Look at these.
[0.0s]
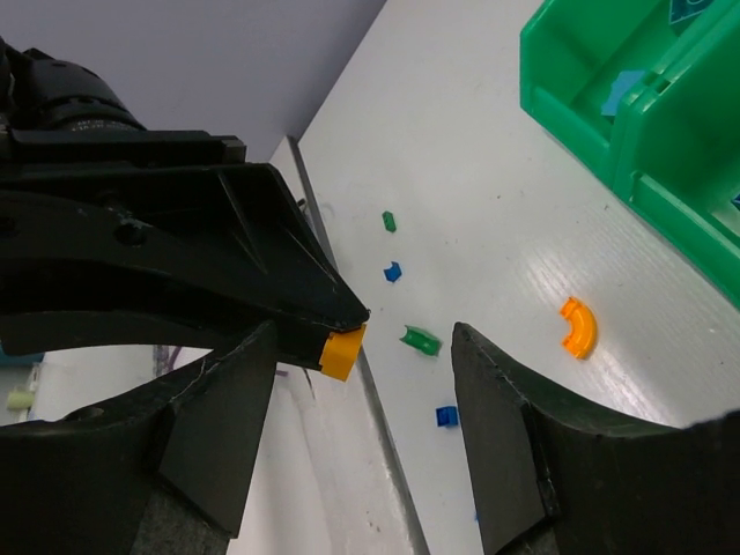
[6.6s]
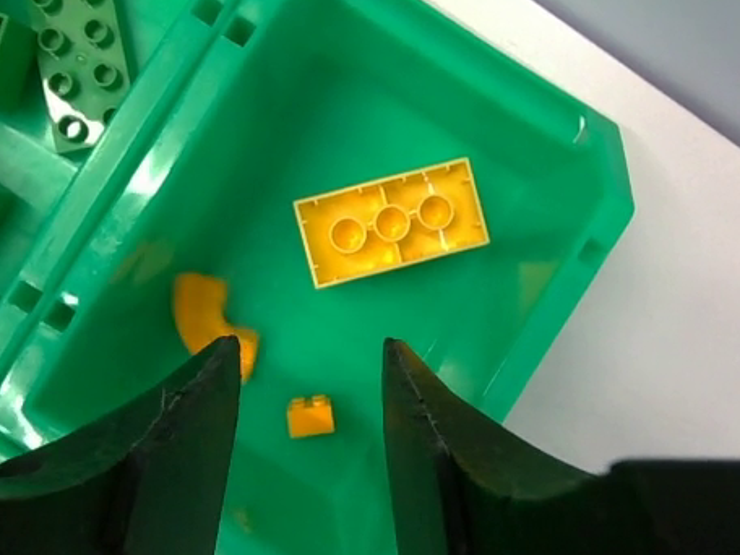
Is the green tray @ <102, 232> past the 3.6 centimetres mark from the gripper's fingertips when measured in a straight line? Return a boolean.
True
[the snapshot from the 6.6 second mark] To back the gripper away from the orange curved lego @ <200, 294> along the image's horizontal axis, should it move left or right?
Right
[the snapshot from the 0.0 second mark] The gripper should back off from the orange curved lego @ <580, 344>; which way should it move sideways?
Left
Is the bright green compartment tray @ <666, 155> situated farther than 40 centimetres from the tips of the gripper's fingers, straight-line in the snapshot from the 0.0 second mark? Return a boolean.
False
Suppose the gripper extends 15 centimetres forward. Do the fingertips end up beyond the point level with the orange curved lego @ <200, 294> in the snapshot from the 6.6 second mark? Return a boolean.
True
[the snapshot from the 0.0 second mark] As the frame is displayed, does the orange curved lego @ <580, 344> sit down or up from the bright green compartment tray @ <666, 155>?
Down
